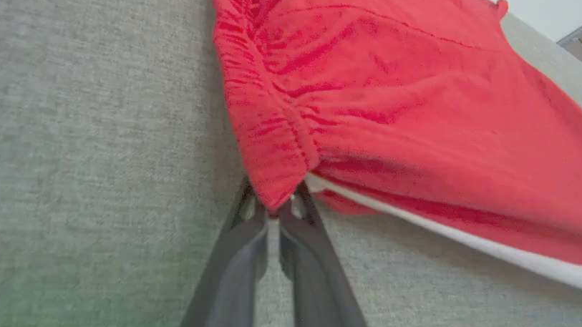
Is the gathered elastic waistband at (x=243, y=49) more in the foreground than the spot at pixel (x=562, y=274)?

yes

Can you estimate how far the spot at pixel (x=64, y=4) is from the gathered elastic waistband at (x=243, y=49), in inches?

2.4 inches

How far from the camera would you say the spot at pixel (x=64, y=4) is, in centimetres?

10.6 centimetres

